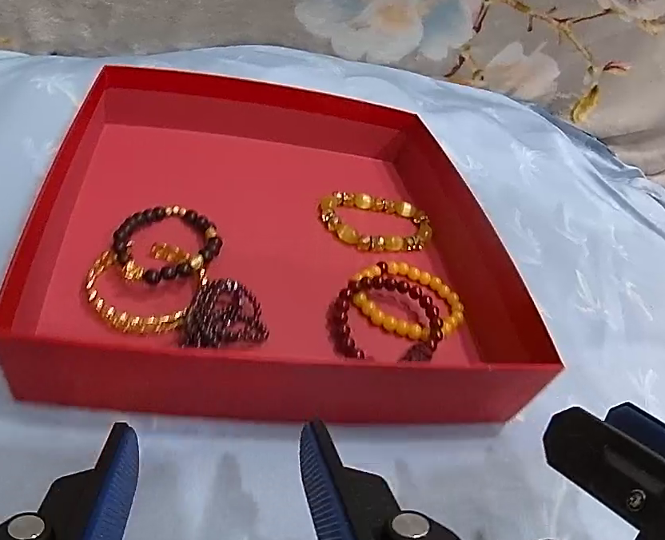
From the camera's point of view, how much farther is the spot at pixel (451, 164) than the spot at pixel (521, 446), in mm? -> 94 millimeters.
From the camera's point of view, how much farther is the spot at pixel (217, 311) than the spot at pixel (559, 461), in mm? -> 99 millimeters.
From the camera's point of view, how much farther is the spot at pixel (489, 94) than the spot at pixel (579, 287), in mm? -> 191 millimeters.
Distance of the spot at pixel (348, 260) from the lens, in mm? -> 293 millimeters.
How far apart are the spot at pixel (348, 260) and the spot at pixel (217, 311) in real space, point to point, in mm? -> 97 millimeters.
